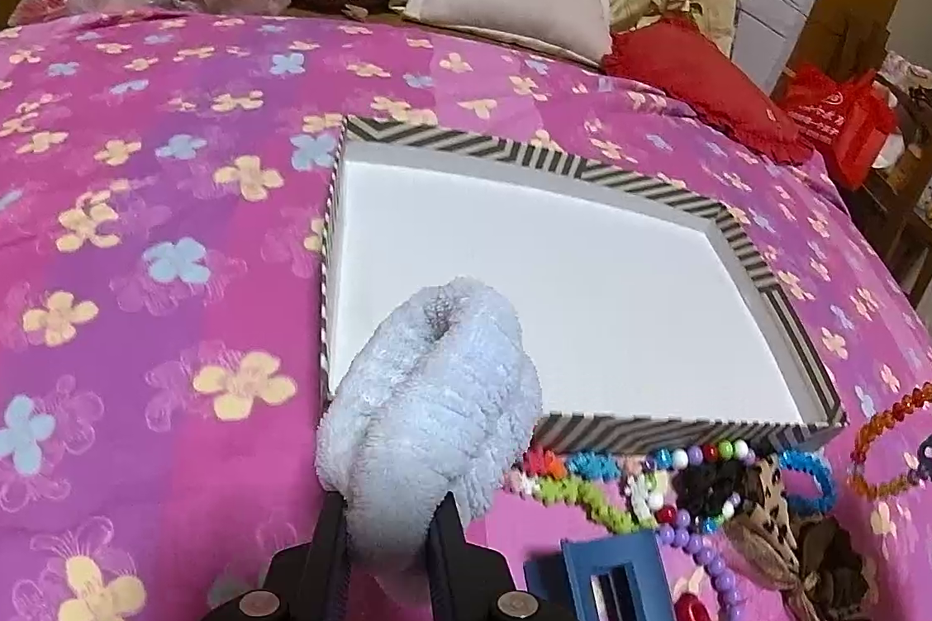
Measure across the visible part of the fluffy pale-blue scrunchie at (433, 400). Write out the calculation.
Real size ~ 4.9 cm
Opposite edges: (344, 374), (500, 481)
Size in the image = sqrt((500 - 344)**2 + (481 - 374)**2) = 189 px
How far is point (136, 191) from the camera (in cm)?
29.0
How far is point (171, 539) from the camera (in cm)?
17.6
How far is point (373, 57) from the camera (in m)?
0.490
